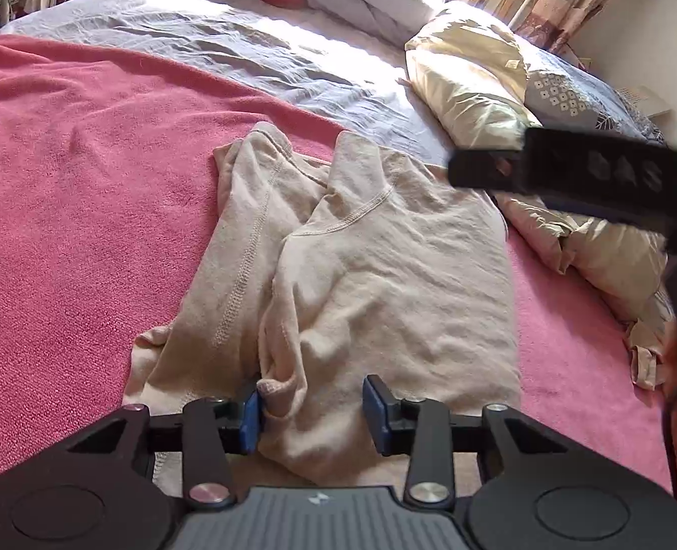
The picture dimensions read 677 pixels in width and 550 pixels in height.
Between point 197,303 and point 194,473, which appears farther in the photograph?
point 197,303

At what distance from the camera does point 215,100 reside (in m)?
0.296

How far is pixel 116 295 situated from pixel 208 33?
0.425 m

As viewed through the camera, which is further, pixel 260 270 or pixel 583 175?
pixel 260 270

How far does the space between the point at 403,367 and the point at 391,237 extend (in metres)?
0.085

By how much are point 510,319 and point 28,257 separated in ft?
0.919

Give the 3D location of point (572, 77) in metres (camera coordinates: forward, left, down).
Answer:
(0.815, -0.679, -0.578)

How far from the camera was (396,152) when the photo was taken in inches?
11.55

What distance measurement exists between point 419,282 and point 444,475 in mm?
158

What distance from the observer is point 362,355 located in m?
0.171

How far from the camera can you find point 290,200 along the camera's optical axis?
0.230 meters

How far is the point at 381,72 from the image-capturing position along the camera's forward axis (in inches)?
21.74

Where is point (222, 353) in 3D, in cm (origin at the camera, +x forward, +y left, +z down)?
(14.4, 4.7, 3.2)

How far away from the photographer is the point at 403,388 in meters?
0.170

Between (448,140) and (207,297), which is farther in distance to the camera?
(448,140)

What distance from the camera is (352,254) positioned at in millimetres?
204

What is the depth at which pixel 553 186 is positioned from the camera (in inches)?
4.05

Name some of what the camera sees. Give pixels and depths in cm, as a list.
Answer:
- pink blanket (43,194): 16.4 cm
- beige shirt (370,280): 19.8 cm
